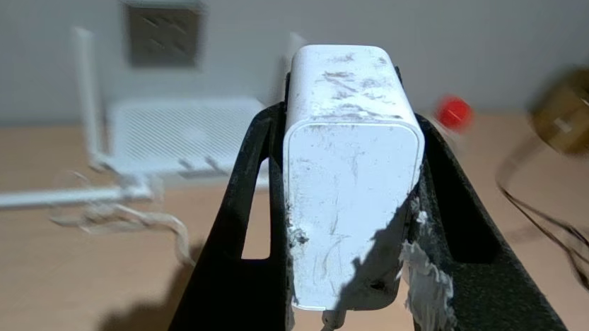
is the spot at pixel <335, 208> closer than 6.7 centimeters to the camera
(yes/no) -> no
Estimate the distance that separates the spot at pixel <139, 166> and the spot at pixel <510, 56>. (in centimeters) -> 59.0 centimeters
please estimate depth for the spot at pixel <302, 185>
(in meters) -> 0.102 meters
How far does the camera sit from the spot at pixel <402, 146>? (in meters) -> 0.097 meters
